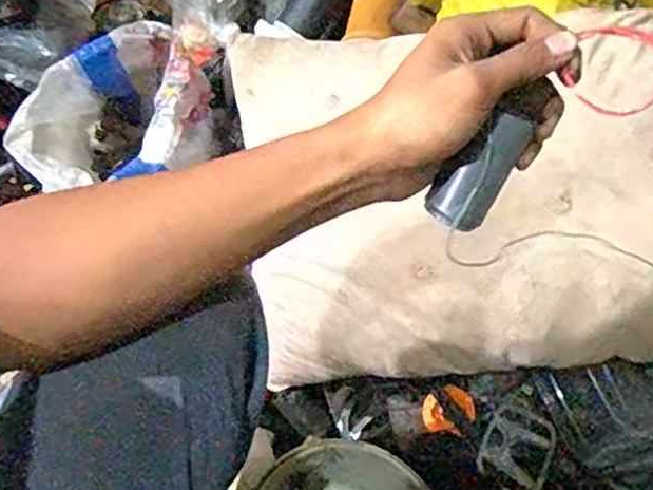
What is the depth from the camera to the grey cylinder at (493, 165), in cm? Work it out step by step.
Edges: (535, 82), (445, 226)
Actual size parallel to the image plane ≈ 9.8 cm
Size in pixels = √((535 − 445)² + (226 − 82)²) = 170 px
Focal length ≈ 630 px
Depth = focal length × actual size / size in pixels = 630 × 9.8 / 170 = 36.3 cm
